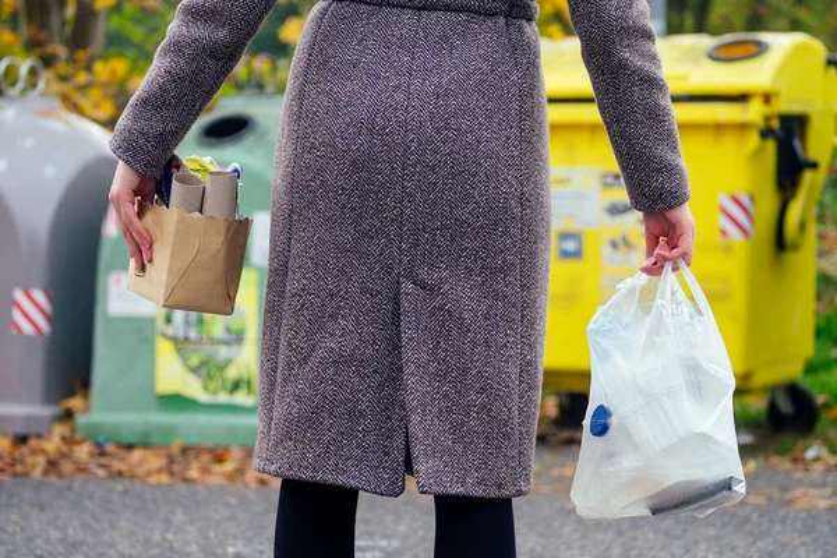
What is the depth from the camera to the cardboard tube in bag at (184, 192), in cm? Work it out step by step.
Edges: (186, 172), (187, 212)
Real size across the line of sight: about 6.0 cm
Size in the image = sqrt((187 - 186)^2 + (212 - 172)^2) = 40 px
Focal length: about 2190 px
Depth = focal length * real size / size in the image = 2190 * 6.0 / 40 = 328.5 cm
